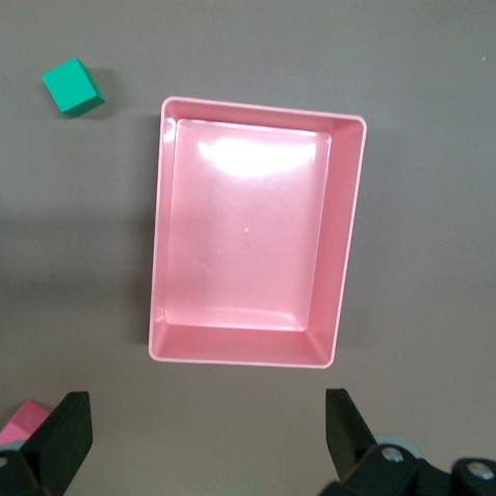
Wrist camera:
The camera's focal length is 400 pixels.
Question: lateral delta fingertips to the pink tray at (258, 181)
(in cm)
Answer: right by 4.9 cm

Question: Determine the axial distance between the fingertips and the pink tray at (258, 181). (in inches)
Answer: 16.5 in

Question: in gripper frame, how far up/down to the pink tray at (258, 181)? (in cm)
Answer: up by 10.9 cm

